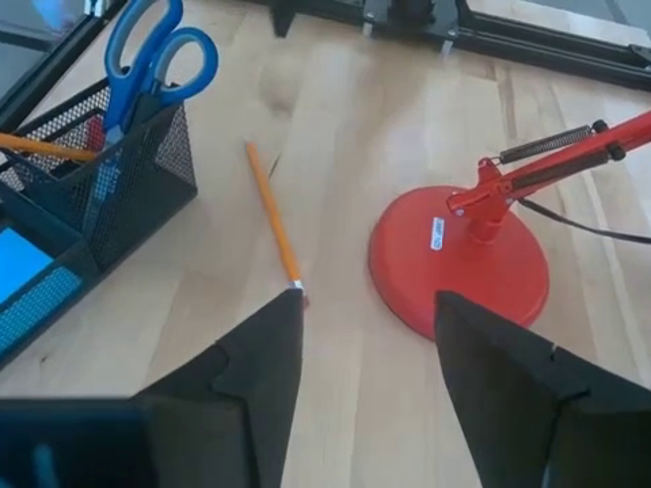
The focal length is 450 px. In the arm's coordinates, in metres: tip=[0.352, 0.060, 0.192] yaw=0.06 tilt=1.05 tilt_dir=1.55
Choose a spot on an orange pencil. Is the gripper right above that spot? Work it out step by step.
Orange pencil: at (10, 138)
Where the gripper would land: below the picture
Error right in the picture ≈ -0.183 m
Error up in the picture ≈ 0.146 m
Picture right, in the arm's axes = (cos(yaw), sin(yaw)) = (cos(0.06), sin(0.06)) = (0.998, 0.060)
Picture up, in the arm's axes = (-sin(yaw), cos(yaw)) = (-0.060, 0.998)
Move = error right × picture right + error up × picture up = -0.183 × (0.998, 0.060) + 0.146 × (-0.060, 0.998) = (-0.191, 0.135) m
Target = tip + move = (0.352, 0.060) + (-0.191, 0.135) = (0.161, 0.195) m
Distance to move = √((-0.191)² + 0.135²) = 0.234 m
Lined up (within 0.02 m)? 0.234 ≥ 0.02, so no
